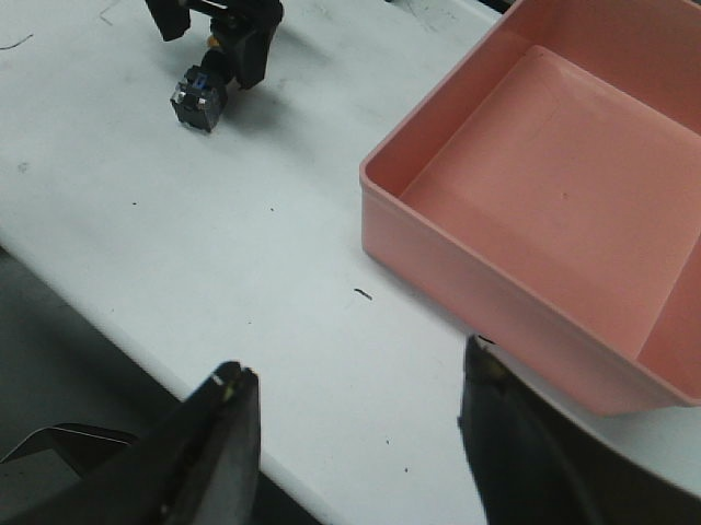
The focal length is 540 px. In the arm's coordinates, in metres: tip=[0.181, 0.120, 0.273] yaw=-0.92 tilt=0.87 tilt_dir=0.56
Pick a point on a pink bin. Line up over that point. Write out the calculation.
Pink bin: pixel (533, 196)
Going straight down, the gripper lands at: (320, 499)
Gap right in the picture ~ 0.177 m
Gap up in the picture ~ 0.231 m
Picture right, in the arm's axes = (cos(yaw), sin(yaw)) = (cos(-0.92), sin(-0.92)) = (0.606, -0.796)
Picture up, in the arm's axes = (-sin(yaw), cos(yaw)) = (0.796, 0.606)
Move = gap right * picture right + gap up * picture up = 0.177 * (0.606, -0.796) + 0.231 * (0.796, 0.606) = (0.291, -0.001) m
Goal = tip + move = (0.181, 0.120) + (0.291, -0.001) = (0.472, 0.119) m
Distance to move = sqrt(0.291**2 + (-0.001)**2) = 0.291 m
Lined up to begin with (within 0.02 m)? 0.291 >= 0.02, so no
